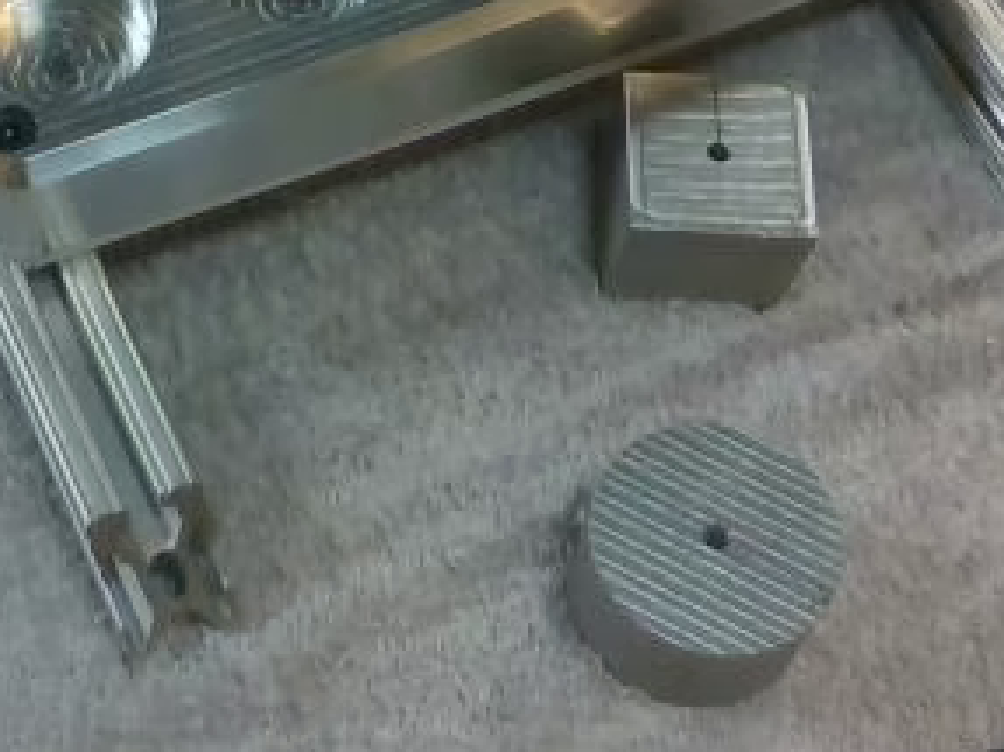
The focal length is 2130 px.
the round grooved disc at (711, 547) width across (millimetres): 47
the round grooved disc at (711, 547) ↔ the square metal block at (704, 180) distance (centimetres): 8.3
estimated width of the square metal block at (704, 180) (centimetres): 4.3
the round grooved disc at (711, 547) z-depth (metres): 0.408
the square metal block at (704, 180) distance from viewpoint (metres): 0.444
